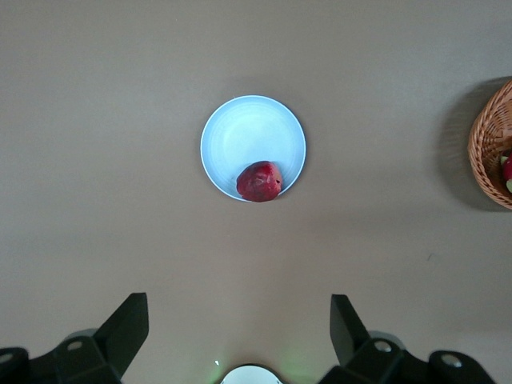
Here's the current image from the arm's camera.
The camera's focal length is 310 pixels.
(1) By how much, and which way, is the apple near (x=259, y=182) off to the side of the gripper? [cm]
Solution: 1.1 cm to the right
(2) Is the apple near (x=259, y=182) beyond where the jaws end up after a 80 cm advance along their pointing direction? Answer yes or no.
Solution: no
